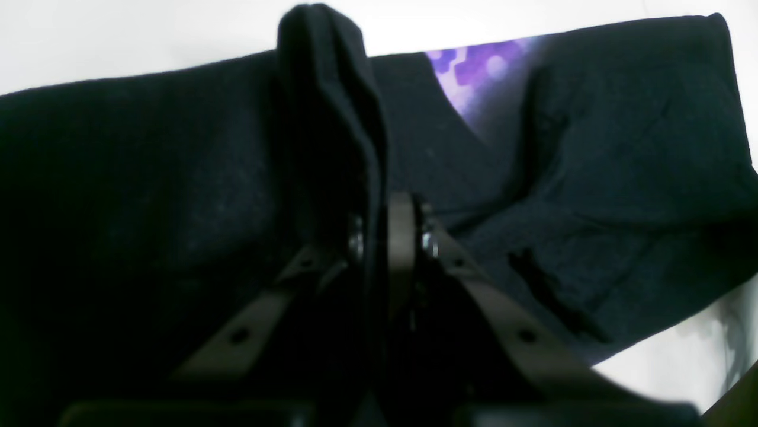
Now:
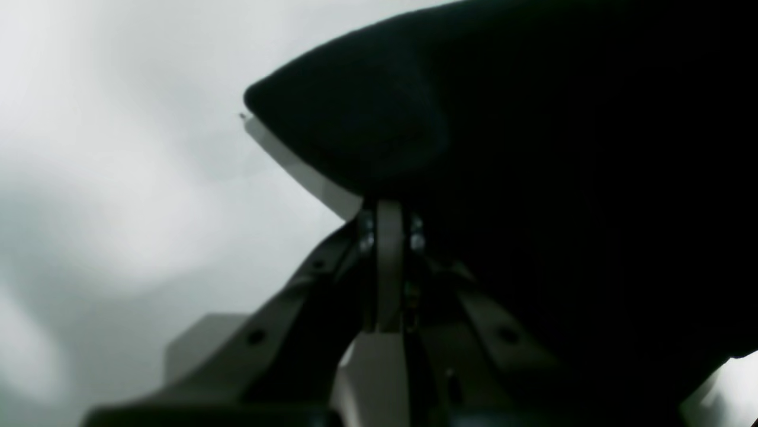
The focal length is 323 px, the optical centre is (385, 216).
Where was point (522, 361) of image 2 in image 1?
on the gripper
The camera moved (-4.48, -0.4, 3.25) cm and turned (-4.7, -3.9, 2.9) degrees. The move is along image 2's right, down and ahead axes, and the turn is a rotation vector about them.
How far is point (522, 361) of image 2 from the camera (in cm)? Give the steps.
Same point in image 1: it moves with the camera, so can't triangulate
Estimated depth ≈ 5.6 cm
